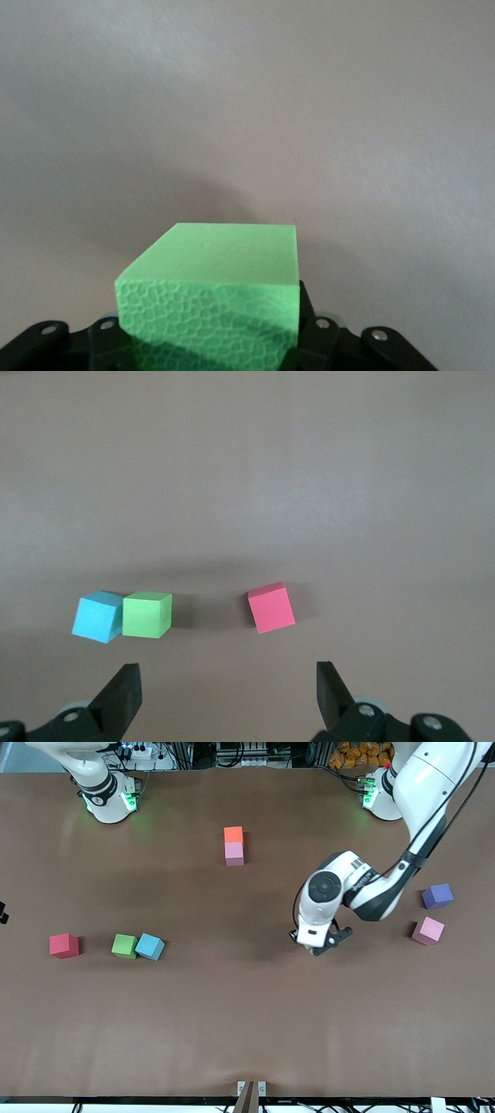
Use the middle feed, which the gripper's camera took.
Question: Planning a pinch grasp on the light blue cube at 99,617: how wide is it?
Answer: 69 millimetres

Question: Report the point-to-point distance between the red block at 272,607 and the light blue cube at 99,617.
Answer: 271 millimetres

